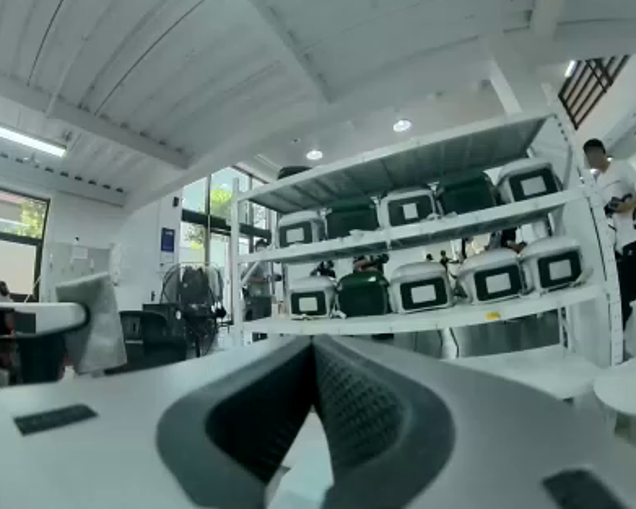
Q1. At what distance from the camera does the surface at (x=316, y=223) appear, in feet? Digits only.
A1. 4.9

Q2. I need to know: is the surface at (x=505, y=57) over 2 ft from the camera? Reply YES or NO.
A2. YES

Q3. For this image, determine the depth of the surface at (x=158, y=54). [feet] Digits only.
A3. 4.2

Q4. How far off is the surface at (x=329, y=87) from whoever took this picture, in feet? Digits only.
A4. 6.4

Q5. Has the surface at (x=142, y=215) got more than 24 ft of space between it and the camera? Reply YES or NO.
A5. NO

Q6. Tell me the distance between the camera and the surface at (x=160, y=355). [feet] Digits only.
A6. 3.8

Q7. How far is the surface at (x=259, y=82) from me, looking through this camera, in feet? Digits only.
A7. 5.9

